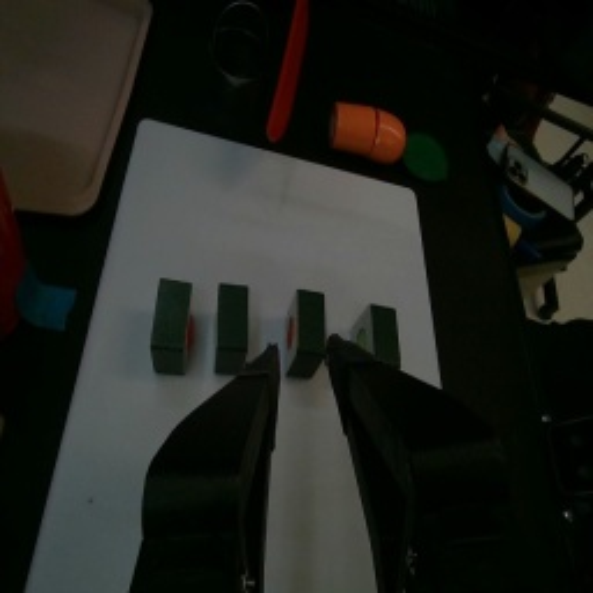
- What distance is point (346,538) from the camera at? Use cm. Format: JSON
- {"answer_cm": 22.4}
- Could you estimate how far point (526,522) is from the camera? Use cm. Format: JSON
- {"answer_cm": 25.6}
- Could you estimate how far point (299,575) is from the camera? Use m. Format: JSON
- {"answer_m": 0.212}
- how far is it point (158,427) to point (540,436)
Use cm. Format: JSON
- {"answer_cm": 28.8}
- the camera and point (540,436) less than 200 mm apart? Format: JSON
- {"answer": false}
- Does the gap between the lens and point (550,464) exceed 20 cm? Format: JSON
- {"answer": true}
